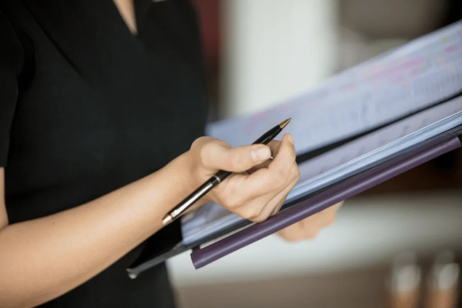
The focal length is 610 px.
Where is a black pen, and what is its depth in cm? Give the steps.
Position in the image: (217, 178)
Edges: (162, 222), (289, 118)
Apparent size = √((289 - 162)² + (222 - 118)²) = 164 px
Real size ≈ 13.3 cm
Depth = focal length × real size / apparent size = 610 × 13.3 / 164 = 49.5 cm
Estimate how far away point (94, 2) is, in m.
0.624
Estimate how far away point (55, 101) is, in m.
0.564
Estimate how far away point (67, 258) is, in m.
0.521
